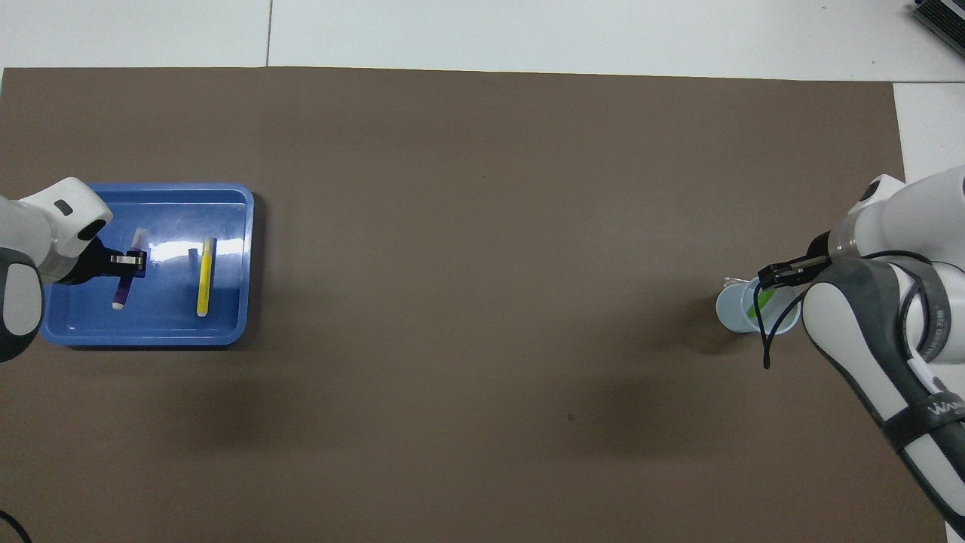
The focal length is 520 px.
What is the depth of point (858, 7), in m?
0.962
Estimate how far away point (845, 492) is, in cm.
83.1
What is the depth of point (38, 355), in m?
0.852
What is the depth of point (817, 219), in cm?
89.7
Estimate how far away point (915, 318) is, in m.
0.438
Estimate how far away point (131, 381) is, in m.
0.846
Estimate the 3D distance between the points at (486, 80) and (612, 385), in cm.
57.9
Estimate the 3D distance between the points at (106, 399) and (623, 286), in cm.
87.7
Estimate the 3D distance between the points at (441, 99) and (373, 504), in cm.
69.7
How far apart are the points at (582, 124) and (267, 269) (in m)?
0.605
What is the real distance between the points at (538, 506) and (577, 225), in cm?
46.6
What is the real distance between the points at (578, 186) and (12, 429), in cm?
100.8
